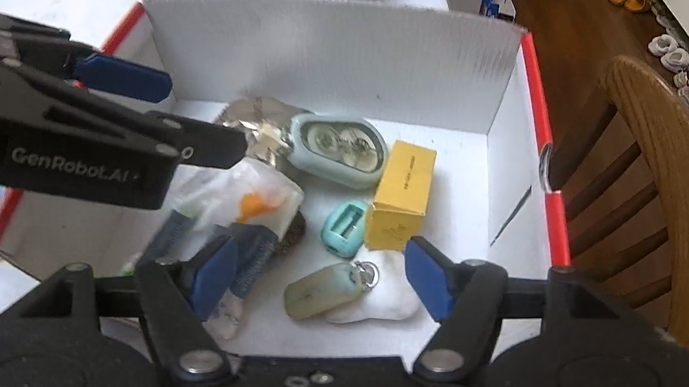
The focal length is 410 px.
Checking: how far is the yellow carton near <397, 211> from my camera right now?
About 225 mm.
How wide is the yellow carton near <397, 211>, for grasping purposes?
About 31 mm.
